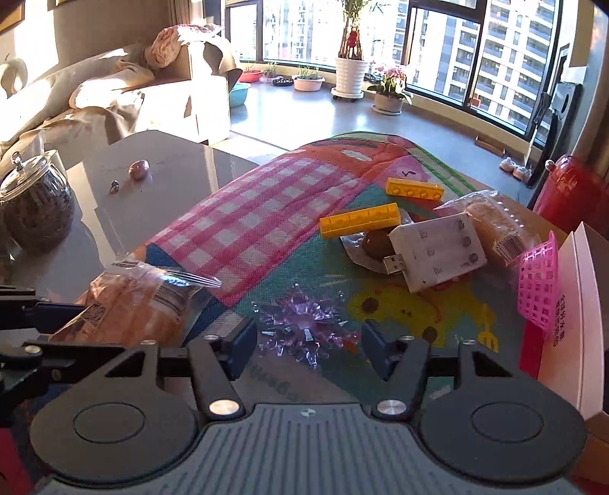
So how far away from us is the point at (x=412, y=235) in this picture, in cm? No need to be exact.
~20cm
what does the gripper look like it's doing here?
picking up a spiky purple object
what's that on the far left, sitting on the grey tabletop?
a glass teapot with a lid
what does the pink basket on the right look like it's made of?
plastic
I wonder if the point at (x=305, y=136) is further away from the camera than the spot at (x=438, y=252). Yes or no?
yes
